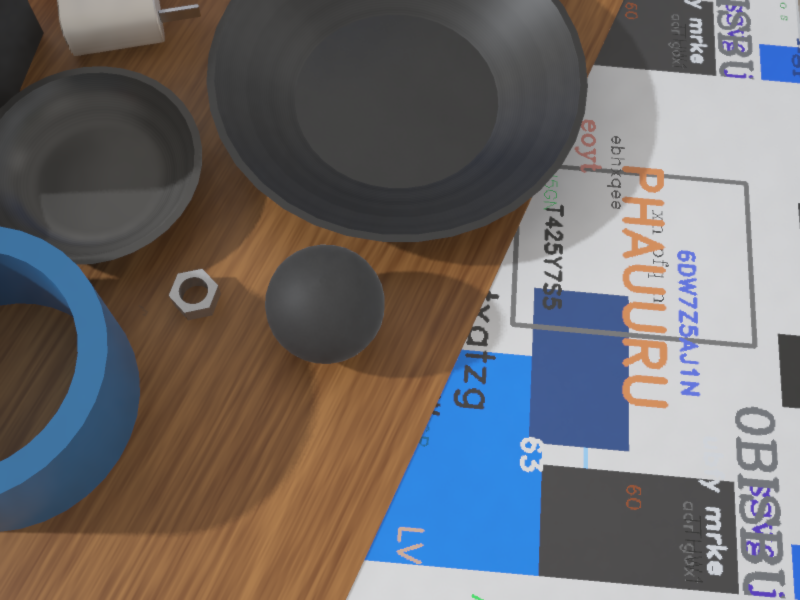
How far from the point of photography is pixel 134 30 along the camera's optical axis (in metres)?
0.398

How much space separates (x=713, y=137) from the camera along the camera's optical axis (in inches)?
15.97

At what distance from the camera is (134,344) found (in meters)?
0.364

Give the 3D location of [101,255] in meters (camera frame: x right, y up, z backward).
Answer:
(-0.110, 0.016, -0.357)

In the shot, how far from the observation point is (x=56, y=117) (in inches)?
15.36

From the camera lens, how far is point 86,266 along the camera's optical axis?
0.375 meters

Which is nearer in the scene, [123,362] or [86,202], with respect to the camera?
[123,362]

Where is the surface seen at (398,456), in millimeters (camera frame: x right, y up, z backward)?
(-1, -57, -351)

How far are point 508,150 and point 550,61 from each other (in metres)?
0.042

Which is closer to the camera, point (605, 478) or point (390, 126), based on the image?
point (605, 478)

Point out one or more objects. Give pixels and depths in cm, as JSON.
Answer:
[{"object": "plate", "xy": [397, 108], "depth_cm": 40.1}, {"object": "nut", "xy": [189, 282], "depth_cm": 36.9}]

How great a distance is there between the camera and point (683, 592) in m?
0.337

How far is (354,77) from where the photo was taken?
0.406 meters

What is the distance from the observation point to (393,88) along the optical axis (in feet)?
1.326

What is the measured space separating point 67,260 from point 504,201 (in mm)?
158

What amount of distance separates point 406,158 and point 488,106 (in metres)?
0.042

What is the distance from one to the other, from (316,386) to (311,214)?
6.4 centimetres
